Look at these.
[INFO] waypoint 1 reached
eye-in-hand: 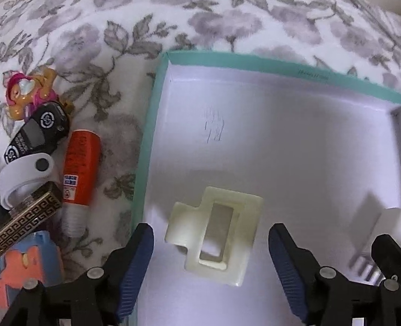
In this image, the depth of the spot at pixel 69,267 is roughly 5.7 inches.
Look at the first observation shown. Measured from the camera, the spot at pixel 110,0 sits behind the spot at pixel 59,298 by 6.3 inches.
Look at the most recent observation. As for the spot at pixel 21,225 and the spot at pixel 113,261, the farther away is the spot at pixel 21,225.
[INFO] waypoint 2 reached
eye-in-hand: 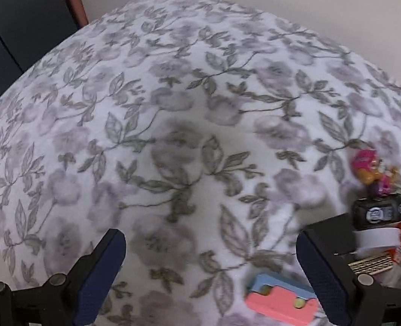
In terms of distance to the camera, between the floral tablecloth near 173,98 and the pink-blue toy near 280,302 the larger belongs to the floral tablecloth.
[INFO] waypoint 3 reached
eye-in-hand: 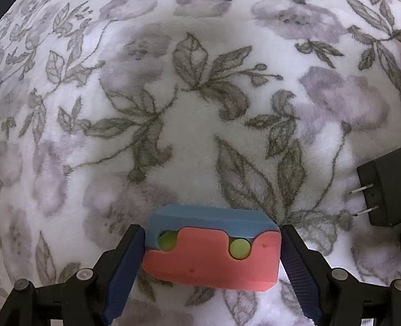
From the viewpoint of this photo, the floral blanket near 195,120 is 5.7 inches away.
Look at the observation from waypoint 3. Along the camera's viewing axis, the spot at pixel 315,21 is 5.7 inches out.
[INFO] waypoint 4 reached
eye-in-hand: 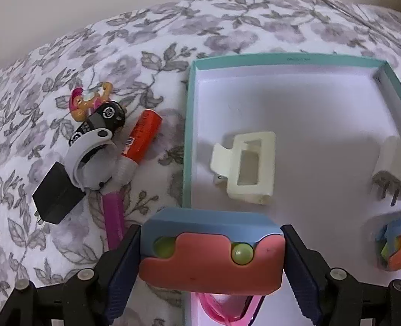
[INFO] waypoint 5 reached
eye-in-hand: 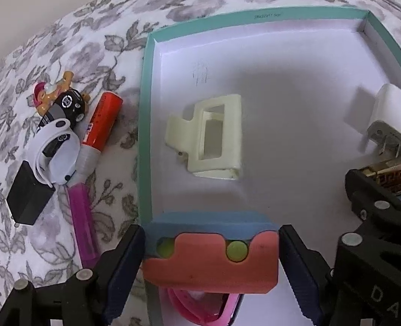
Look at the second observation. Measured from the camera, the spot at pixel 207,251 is 8.9 inches away.
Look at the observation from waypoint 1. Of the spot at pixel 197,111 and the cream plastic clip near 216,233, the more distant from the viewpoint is the spot at pixel 197,111.
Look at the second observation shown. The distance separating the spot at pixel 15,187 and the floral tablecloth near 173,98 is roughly 11.5 inches.
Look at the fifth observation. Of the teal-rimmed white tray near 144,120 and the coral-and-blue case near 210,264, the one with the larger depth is the teal-rimmed white tray.
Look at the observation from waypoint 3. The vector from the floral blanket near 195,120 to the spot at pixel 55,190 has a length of 4.7 inches.
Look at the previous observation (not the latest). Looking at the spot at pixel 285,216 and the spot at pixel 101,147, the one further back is the spot at pixel 101,147.
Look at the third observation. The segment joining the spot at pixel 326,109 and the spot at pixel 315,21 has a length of 3.2 inches.
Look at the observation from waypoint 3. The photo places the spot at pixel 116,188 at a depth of 5.7 inches.
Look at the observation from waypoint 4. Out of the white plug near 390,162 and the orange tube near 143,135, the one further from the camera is the orange tube.
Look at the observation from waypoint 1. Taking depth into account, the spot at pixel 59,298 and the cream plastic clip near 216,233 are 3.4 inches apart.
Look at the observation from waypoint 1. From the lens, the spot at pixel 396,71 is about 7.5 inches away.
